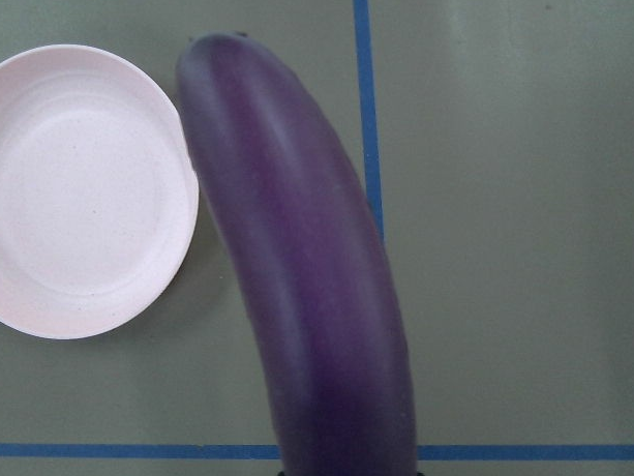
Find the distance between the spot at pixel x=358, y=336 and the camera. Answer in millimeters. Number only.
99
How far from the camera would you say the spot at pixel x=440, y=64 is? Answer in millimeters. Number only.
322
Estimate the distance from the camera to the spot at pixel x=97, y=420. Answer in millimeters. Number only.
358
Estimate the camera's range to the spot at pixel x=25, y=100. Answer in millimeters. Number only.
350
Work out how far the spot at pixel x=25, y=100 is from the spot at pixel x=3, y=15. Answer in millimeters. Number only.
79
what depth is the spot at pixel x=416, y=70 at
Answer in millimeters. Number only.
324
